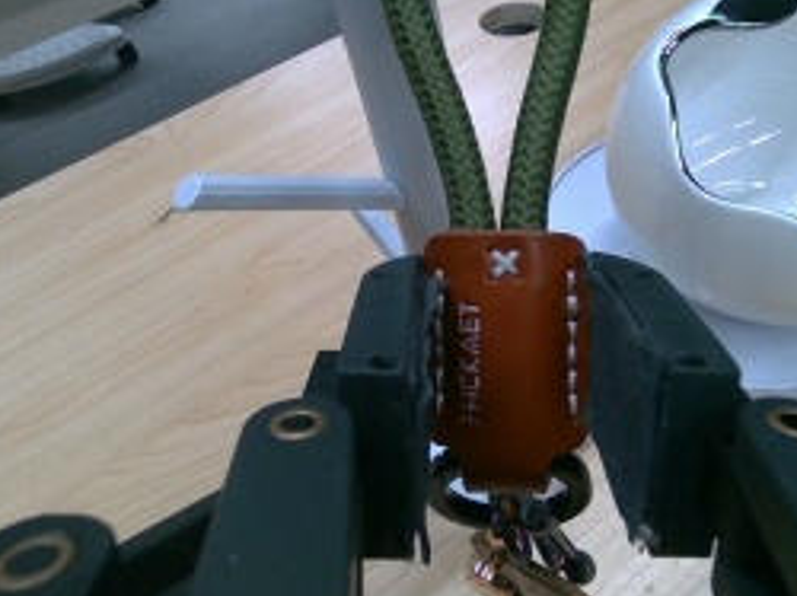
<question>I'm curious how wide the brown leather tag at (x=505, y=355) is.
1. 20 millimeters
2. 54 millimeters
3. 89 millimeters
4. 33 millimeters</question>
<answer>1</answer>
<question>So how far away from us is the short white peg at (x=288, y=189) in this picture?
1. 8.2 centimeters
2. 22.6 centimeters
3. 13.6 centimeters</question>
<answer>3</answer>
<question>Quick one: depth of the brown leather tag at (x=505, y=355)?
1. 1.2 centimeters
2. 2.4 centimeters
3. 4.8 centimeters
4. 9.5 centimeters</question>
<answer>4</answer>
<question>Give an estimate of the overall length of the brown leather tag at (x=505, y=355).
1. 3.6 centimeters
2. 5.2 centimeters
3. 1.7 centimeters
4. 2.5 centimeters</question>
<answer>1</answer>
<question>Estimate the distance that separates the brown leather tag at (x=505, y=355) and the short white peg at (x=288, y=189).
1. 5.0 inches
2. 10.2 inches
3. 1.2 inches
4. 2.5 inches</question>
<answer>4</answer>
